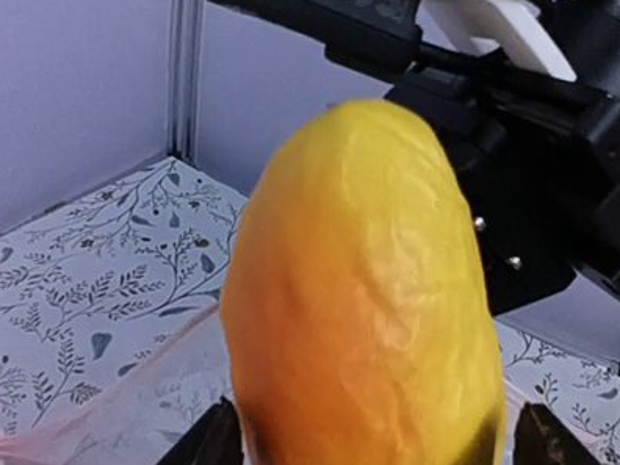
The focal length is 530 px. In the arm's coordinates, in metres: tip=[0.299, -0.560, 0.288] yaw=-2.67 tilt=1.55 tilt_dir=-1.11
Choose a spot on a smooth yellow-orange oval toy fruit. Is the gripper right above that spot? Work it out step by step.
Smooth yellow-orange oval toy fruit: pixel (359, 324)
Where the gripper would land: (378, 430)
Offset right in the picture ≈ -0.009 m
Offset up in the picture ≈ 0.002 m
Picture right, in the arm's axes = (cos(yaw), sin(yaw)) = (cos(-2.67), sin(-2.67)) = (-0.891, -0.454)
Picture up, in the arm's axes = (-sin(yaw), cos(yaw)) = (0.454, -0.891)
Move = offset right × picture right + offset up × picture up = -0.009 × (-0.891, -0.454) + 0.002 × (0.454, -0.891) = (0.009, 0.002) m
Goal = tip + move = (0.299, -0.560) + (0.009, 0.002) = (0.308, -0.558) m
Length of the move = √(0.009² + 0.002²) = 0.009 m
Lined up (within 0.02 m)? 0.009 < 0.02, so yes
